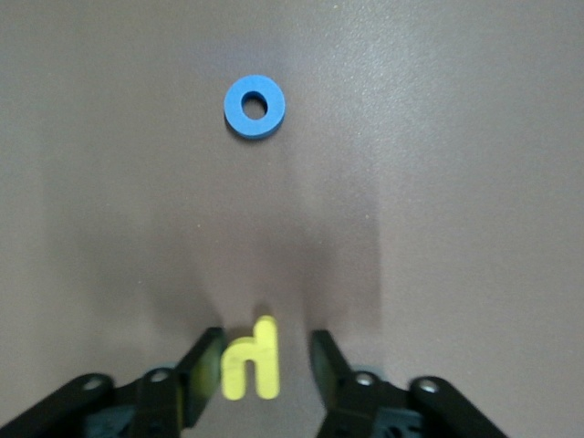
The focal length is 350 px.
The spot at pixel (454,99) lies at roughly 0.152 metres from the camera.
Along the camera's viewing axis, the spot at pixel (242,333) is 0.155 metres out.
The camera sees the spot at pixel (242,200) at a depth of 0.154 metres.
From where the picture was taken, the spot at pixel (132,91) is about 0.152 metres away.
The real-world distance between the spot at pixel (242,200) and the spot at pixel (132,91) is approximately 0.067 metres.
The z-distance from the camera to the spot at pixel (482,35) is 0.151 metres.
